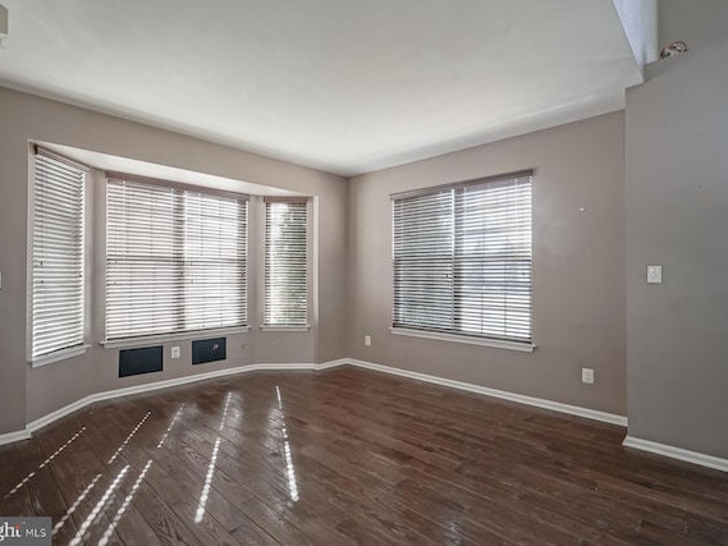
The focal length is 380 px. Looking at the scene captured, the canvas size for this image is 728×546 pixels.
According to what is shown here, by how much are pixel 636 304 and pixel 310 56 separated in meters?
2.83

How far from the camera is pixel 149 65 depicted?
2.54 m

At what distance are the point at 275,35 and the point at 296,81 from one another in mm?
516

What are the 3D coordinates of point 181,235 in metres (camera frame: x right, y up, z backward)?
(-2.08, 0.42, -4.42)

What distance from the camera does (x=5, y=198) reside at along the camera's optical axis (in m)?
2.91

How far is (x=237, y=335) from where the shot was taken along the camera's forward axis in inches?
190

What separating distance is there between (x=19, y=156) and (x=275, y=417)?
2842mm

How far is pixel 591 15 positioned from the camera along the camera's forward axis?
203cm

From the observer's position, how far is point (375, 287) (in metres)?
5.04

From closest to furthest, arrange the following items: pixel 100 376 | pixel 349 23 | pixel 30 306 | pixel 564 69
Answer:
pixel 349 23
pixel 564 69
pixel 30 306
pixel 100 376

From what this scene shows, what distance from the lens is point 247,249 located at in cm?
495

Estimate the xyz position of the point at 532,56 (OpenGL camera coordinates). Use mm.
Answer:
(1061, 1356, -2389)

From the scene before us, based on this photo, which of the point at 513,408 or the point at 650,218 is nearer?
the point at 650,218

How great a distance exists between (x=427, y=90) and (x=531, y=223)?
1.65 metres

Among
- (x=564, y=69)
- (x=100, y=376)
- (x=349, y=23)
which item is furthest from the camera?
(x=100, y=376)

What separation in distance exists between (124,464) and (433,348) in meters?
3.04

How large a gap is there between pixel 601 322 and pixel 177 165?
4.18 meters

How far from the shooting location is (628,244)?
2.80m

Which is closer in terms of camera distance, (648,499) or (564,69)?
(648,499)

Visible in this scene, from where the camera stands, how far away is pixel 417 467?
248cm

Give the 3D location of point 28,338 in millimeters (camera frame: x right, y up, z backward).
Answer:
(-2603, -507, -3049)

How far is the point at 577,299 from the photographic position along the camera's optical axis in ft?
11.1

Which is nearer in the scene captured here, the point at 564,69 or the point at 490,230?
the point at 564,69
